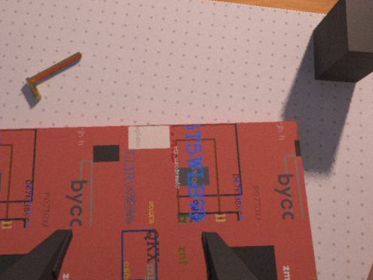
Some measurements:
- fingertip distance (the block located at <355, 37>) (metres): 0.161
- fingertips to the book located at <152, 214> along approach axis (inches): 1.0
